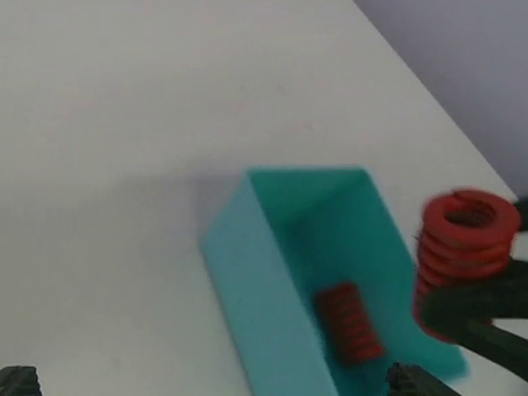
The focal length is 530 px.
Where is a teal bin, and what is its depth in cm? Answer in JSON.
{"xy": [297, 232], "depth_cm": 38.9}
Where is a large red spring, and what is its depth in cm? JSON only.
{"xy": [470, 226], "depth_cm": 17.8}
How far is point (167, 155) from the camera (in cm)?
36.7
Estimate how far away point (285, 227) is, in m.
0.386
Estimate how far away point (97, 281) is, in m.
0.294
